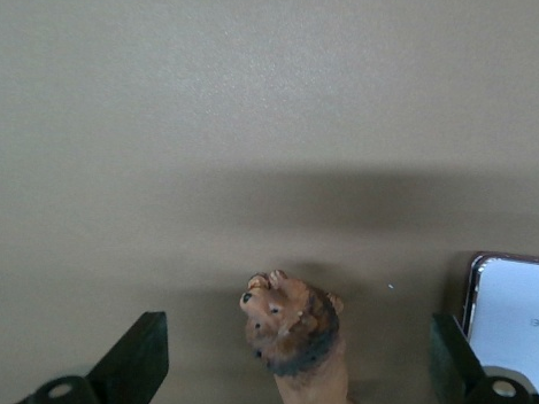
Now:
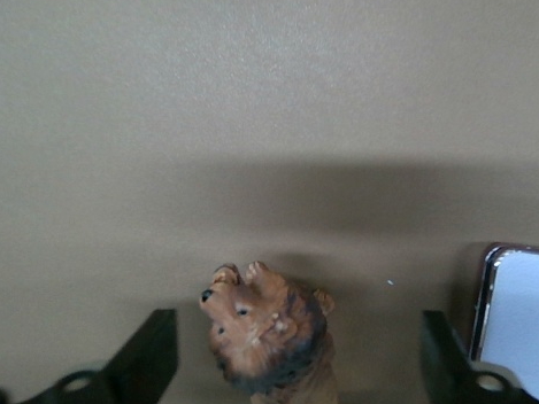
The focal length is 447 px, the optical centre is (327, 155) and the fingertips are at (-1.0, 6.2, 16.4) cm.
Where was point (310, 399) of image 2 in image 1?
[327, 382]
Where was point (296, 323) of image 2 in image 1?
[316, 319]
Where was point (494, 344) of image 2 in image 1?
[479, 338]
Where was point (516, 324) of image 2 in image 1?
[497, 320]
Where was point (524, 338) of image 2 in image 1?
[505, 332]
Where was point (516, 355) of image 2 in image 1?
[498, 347]
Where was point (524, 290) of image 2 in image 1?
[504, 292]
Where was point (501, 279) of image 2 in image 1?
[484, 282]
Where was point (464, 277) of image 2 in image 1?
[454, 281]
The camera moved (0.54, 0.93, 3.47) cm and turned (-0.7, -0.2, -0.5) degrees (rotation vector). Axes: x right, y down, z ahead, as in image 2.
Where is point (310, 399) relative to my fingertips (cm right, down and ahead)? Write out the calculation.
Same point in image 1: (327, 382)
Lens distortion: small
Without the rotation = (327, 382) rotated by (0.7, 0.2, 0.5) degrees = (327, 375)
Parallax in y = 375 − 399 = -24 px
Pixels from centre = 375 − 155 = 220 px
Depth = (focal length × move down − pixels from centre × move ahead) / parallax = (447 × 0.93 − 220 × 3.47) / (-24) = (415.71 − 763.4) / (-24) = -347.69 / (-24) = 14.5 cm
Right of the camera = (x − centre x) × depth / focal length = (310 − 327) × 14.5 / 447 = -0.6 cm
Down from the camera = (y − centre y) × depth / focal length = (399 − 155) × 14.5 / 447 = 7.9 cm
Offset = (right, down, depth) − fingertips = (-0.6, 7.9, 14.5) − (-1.0, 6.2, 16.4) = (0.4, 1.7, -1.9) cm
Between the fingers? maybe
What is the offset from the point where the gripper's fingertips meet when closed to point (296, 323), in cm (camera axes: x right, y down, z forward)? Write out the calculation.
Same point in image 1: (316, 319)
Lens distortion: small
Without the rotation = (316, 319) rotated by (0.7, 0.2, 0.5) degrees = (316, 313)
Parallax in x = 316 − 296 = 20 px
Pixels from centre = 316 − 327 = -11 px
Depth = (focal length × move right − pixels from centre × move ahead) / parallax = (447 × 0.54 − (-11) × 3.47) / 20 = (241.38 − (-38.17)) / 20 = 279.55 / 20 = 14.0 cm
Right of the camera = (x − centre x) × depth / focal length = (296 − 327) × 14.0 / 447 = -1.0 cm
Down from the camera = (y − centre y) × depth / focal length = (323 − 155) × 14.0 / 447 = 5.3 cm
Offset = (right, down, depth) − fingertips = (-1.0, 5.3, 14.0) − (-1.0, 6.2, 16.4) = (0.0, -0.9, -2.4) cm
Between the fingers? maybe
